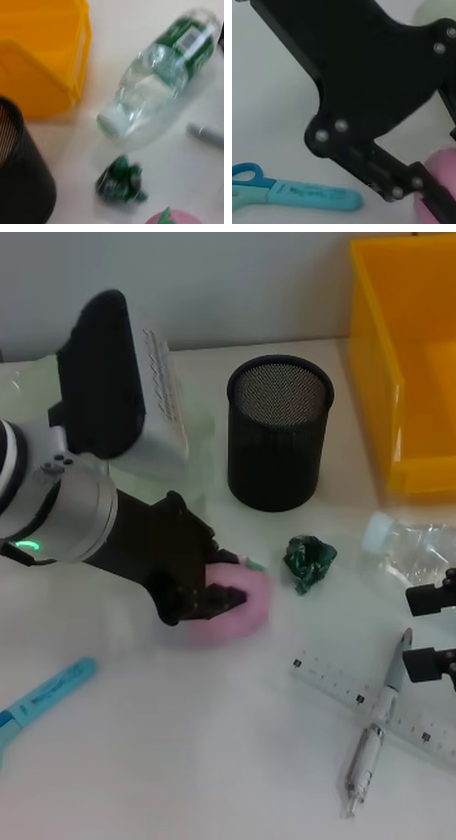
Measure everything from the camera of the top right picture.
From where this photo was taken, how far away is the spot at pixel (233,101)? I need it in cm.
60.0

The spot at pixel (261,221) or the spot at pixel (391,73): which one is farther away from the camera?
spot at pixel (261,221)

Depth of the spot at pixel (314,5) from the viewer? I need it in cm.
29.3

